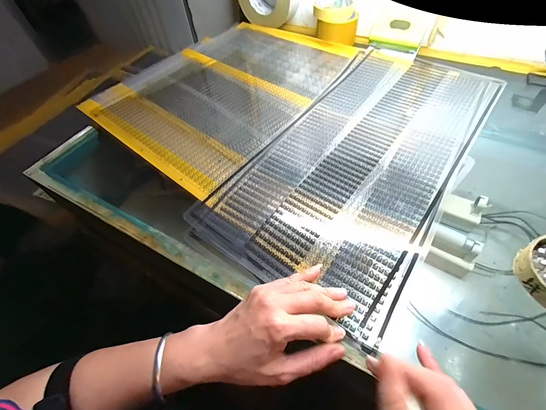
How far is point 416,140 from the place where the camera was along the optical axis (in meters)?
0.406

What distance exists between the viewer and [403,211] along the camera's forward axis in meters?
0.328

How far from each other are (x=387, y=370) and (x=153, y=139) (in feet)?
1.458

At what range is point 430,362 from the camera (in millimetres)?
236

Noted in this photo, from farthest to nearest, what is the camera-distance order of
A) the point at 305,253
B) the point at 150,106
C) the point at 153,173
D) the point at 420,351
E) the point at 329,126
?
the point at 153,173, the point at 150,106, the point at 329,126, the point at 305,253, the point at 420,351

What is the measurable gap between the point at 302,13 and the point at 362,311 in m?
0.708

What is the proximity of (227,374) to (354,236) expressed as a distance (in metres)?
0.191

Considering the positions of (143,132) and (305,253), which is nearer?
(305,253)

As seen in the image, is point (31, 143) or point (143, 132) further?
point (31, 143)

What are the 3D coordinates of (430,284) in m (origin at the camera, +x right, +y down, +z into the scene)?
(0.279, 0.142, 0.479)

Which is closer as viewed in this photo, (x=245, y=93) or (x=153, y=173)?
(x=245, y=93)

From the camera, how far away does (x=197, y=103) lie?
1.621 feet

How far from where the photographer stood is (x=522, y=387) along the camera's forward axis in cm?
37.0

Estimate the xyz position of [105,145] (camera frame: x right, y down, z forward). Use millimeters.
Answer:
(-309, -109, 496)

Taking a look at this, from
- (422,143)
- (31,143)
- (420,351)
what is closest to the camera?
(420,351)

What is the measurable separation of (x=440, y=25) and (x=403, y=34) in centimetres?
8.8

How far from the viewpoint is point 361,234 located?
1.027ft

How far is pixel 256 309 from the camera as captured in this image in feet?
0.789

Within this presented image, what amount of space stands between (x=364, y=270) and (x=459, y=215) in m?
0.322

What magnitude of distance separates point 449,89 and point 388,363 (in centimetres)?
47.9

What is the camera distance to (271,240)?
320 mm

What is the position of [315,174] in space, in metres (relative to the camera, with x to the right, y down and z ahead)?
(0.059, -0.043, 0.377)

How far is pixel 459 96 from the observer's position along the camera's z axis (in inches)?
18.19
